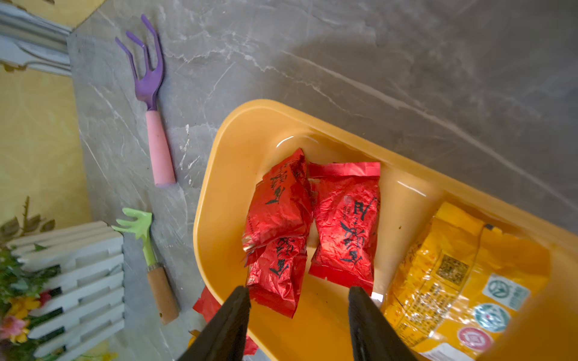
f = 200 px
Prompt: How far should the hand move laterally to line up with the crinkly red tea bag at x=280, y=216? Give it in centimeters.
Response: 1.1 centimeters to the left

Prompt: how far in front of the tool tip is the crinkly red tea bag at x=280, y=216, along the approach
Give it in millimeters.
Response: 51 millimeters

